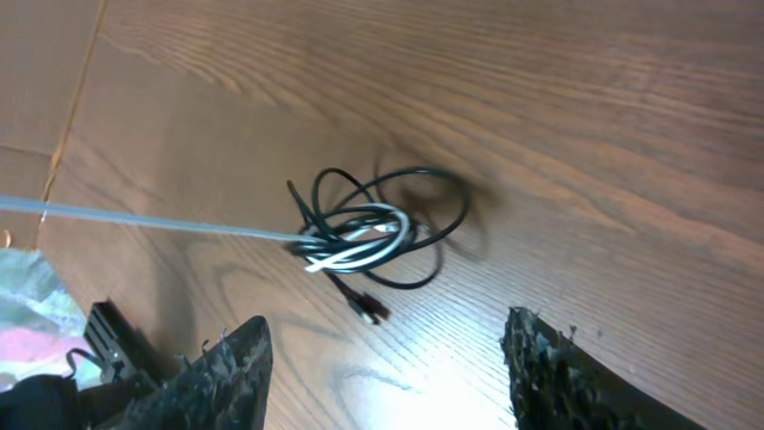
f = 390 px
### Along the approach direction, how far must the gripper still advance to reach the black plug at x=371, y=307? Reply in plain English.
The axial distance from the jaws to the black plug at x=371, y=307 is 0.214 metres.

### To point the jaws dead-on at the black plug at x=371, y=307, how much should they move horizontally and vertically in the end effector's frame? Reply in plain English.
Aligning the claw with the black plug at x=371, y=307 in the gripper's own frame takes 0.007 metres left and 0.154 metres down.

